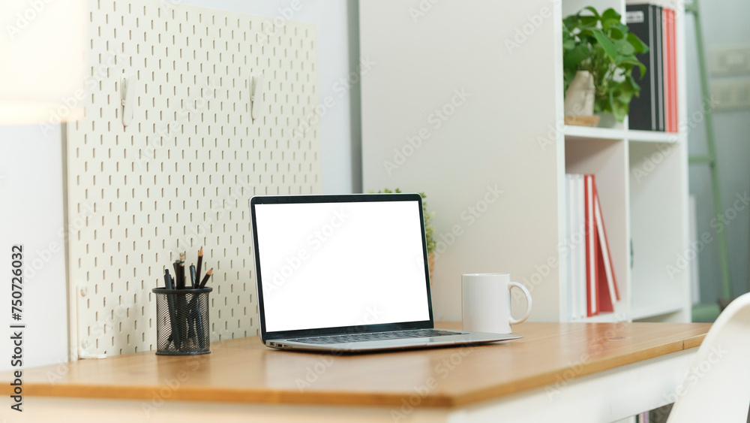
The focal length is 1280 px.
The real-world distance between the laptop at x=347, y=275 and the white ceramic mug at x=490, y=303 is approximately 24 cm.
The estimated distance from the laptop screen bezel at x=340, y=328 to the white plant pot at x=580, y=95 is 71 cm.
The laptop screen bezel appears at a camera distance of 202 cm.
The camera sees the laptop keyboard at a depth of 199 cm.
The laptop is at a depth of 207 cm.
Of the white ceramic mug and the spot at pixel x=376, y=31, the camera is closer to the white ceramic mug.
